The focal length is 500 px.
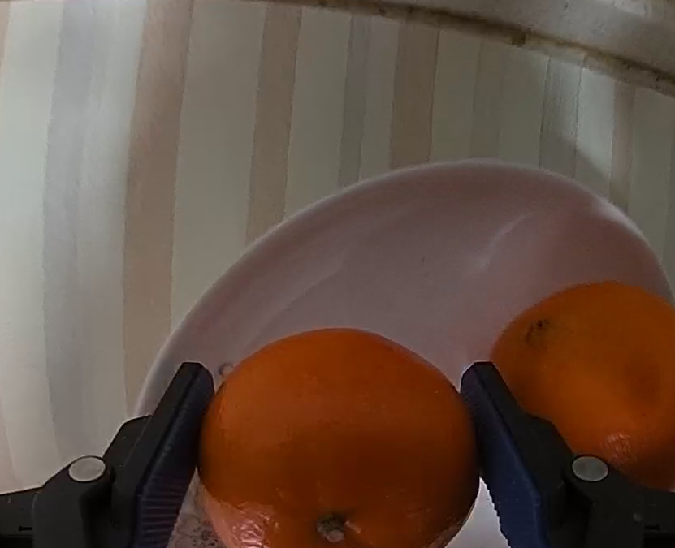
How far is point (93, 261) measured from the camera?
0.14 m

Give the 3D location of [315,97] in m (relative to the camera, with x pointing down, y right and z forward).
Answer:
(-0.054, -0.007, 0.146)

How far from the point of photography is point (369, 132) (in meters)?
0.15

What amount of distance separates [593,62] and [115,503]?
0.667 ft

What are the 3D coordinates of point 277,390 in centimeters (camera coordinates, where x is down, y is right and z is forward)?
(2.3, -1.2, 9.6)

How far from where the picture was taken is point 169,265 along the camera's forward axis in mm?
146

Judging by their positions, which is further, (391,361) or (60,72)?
(60,72)

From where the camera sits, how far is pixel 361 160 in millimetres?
152

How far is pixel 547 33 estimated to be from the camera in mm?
152

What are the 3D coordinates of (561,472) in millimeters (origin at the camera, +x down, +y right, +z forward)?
(35, 38, 75)

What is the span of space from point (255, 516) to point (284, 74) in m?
0.12

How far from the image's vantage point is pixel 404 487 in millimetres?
86

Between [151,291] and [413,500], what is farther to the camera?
[151,291]

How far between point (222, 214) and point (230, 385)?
62 millimetres

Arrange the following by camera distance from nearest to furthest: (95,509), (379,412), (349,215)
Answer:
(95,509), (379,412), (349,215)

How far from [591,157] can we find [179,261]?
154 mm

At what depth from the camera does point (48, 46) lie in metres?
0.12

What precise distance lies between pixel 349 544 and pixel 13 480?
0.14 meters

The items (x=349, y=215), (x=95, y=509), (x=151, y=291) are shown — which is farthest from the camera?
(x=151, y=291)

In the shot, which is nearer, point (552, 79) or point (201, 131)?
point (201, 131)

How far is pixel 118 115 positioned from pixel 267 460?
10.9 centimetres

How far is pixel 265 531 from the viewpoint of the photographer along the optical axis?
85 mm

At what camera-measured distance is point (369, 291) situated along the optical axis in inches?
5.82
